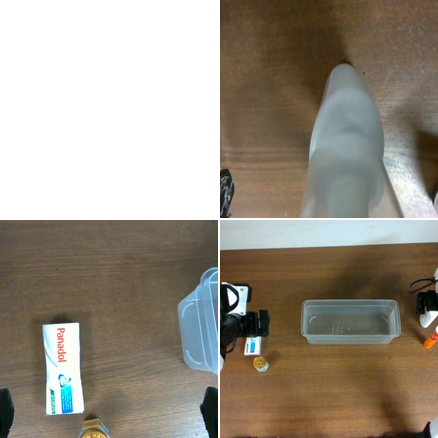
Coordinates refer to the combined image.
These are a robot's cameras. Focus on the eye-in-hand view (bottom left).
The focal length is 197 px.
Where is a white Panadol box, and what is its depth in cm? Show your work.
Location: (62, 368)
Edges: (60, 323), (65, 413)
Span in pixels = sqrt((65 - 60)^2 + (413 - 323)^2) = 90 px
Actual span ≈ 11.9 cm
Distance = focal length * actual span / span in pixels = 197 * 11.9 / 90 = 26.0 cm
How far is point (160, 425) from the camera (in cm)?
29.3
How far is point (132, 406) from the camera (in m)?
0.294
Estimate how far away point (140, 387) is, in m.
0.299
